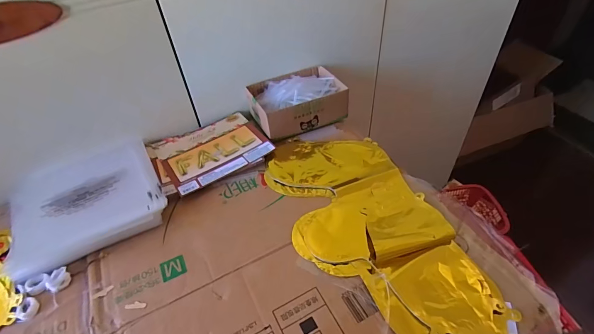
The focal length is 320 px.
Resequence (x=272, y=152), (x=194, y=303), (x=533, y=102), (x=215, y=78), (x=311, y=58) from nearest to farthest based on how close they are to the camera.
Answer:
1. (x=194, y=303)
2. (x=272, y=152)
3. (x=215, y=78)
4. (x=311, y=58)
5. (x=533, y=102)

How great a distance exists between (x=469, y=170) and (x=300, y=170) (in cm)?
201.8

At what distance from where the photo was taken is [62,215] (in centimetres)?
51.5

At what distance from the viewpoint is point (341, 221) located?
0.497 meters

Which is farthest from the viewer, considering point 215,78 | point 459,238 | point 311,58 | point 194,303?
point 311,58

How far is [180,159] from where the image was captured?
613 mm

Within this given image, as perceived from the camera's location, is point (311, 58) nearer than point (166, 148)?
No

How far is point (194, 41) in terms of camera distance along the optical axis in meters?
0.621

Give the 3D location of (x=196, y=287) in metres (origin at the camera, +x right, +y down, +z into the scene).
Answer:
(-0.135, 0.163, 0.435)

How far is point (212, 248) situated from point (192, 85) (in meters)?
0.350

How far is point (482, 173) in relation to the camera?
219.7 cm

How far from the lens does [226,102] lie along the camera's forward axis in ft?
2.409

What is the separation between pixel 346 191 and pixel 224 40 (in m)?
0.403

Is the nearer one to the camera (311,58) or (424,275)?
(424,275)

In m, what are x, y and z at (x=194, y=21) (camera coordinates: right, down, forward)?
(-0.192, -0.273, 0.604)

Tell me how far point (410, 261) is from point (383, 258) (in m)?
0.040

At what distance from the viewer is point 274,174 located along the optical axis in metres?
0.584

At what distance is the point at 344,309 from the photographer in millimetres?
406

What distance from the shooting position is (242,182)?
1.887 feet

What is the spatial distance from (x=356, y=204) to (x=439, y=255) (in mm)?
139

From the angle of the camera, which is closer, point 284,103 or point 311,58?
point 284,103

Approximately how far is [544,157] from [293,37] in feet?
6.426

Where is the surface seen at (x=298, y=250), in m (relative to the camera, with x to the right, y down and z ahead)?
(0.002, 0.121, 0.464)
